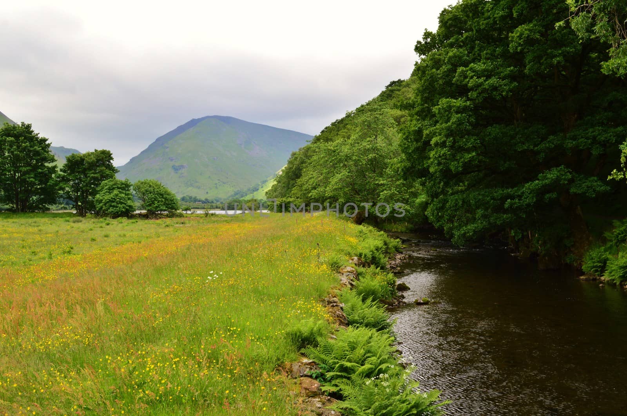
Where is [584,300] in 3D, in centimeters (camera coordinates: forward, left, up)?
(1379, -1160, -398)

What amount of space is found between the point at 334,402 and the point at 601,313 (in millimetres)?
12284

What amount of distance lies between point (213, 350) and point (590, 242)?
72.0 feet

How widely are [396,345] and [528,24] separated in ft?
55.9

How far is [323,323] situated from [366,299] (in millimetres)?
5026

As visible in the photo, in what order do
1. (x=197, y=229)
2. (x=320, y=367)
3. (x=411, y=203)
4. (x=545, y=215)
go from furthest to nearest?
(x=197, y=229) > (x=411, y=203) > (x=545, y=215) > (x=320, y=367)

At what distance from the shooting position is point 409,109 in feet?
79.3

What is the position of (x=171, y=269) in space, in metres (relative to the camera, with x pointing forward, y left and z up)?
(13.64, 6.01, -2.61)

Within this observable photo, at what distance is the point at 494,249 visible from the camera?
2869 centimetres

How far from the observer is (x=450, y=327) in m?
11.4

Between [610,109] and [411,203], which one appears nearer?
[610,109]

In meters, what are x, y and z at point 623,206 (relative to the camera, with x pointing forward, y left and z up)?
(19.81, -19.11, 0.07)

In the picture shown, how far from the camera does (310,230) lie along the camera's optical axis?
24312 millimetres

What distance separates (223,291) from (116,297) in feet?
10.7

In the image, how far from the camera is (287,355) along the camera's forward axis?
22.5 ft

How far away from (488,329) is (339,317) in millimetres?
5435

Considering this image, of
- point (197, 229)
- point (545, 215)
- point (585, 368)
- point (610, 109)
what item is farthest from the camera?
point (197, 229)

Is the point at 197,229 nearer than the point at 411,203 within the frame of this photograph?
No

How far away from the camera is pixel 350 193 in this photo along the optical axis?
38844 mm

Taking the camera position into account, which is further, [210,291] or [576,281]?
[576,281]

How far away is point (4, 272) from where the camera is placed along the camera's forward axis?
15953mm

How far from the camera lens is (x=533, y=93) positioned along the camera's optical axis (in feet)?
66.3

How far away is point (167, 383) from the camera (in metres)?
5.13
